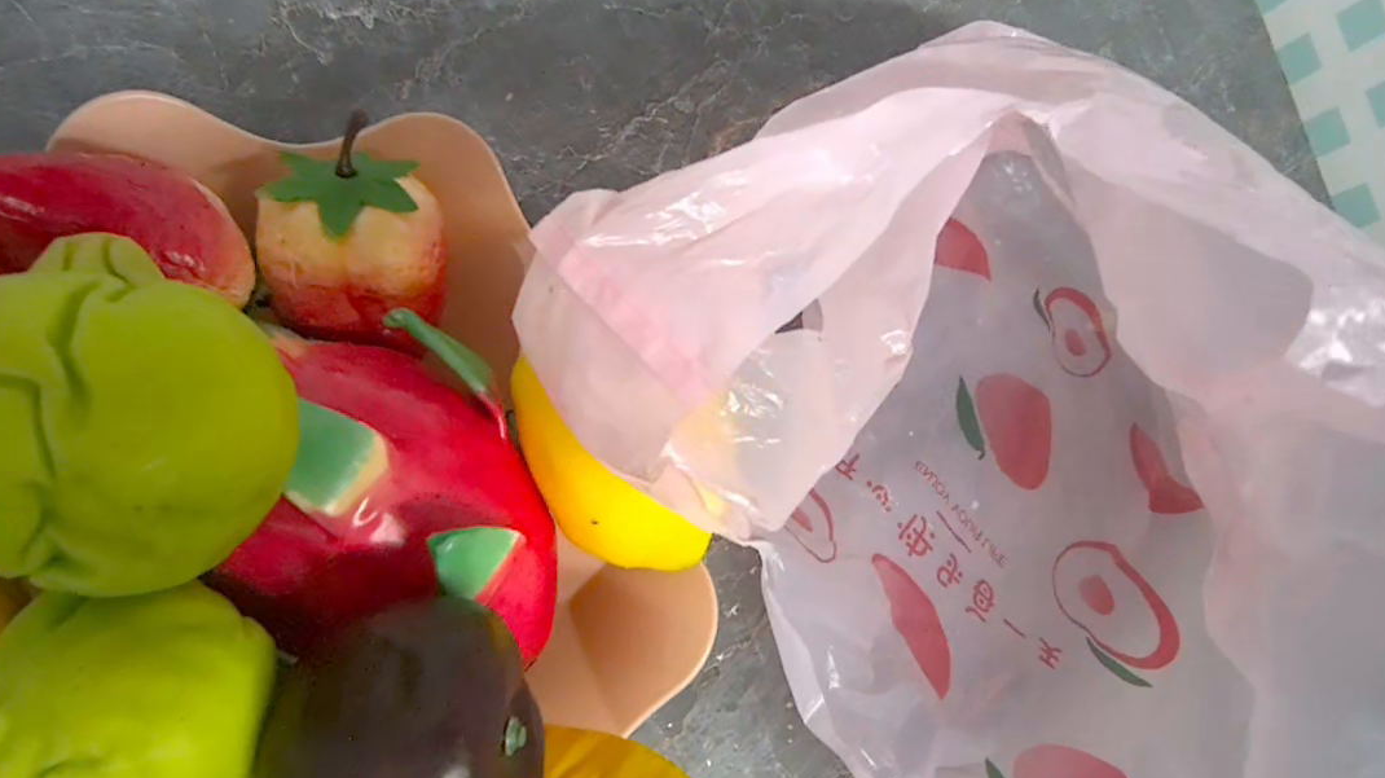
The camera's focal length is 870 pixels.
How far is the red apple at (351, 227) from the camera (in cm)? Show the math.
Actual size ≈ 5.3 cm
Endpoints: (257, 220), (444, 235)
Size in the image = √((444 − 257)² + (235 − 220)²) = 188 px
Distance = focal length × actual size ÷ size in the image = 870 × 5.3 ÷ 188 = 24.5 cm
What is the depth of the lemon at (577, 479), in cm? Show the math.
Actual size ≈ 6.3 cm
Endpoints: (517, 421), (672, 570)
Size in the image = √((672 − 517)² + (570 − 421)²) = 215 px
Distance = focal length × actual size ÷ size in the image = 870 × 6.3 ÷ 215 = 25.5 cm
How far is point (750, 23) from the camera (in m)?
0.450
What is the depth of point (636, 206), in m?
0.226
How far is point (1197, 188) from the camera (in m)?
0.263
